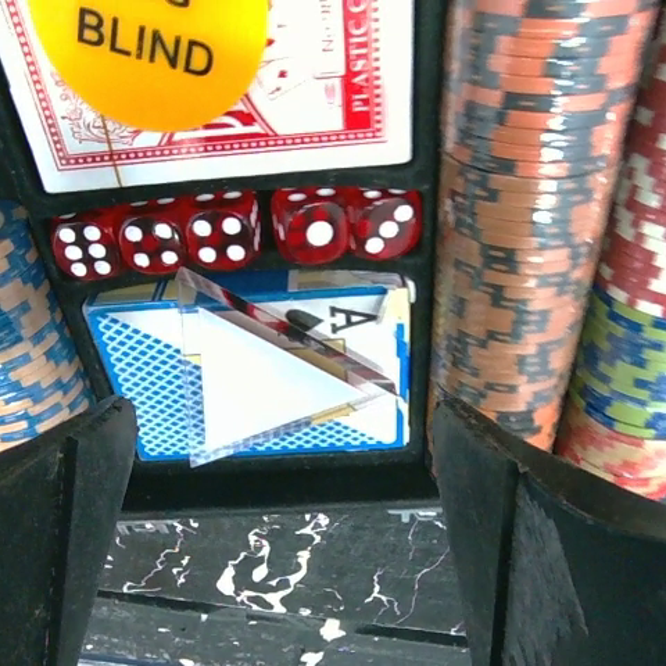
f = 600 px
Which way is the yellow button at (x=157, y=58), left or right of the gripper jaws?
Left.
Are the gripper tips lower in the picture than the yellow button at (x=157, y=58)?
Yes.
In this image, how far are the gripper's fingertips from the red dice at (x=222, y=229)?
4.8 centimetres.
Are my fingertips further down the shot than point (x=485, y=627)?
No.
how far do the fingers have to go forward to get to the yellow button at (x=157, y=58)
4.5 centimetres.
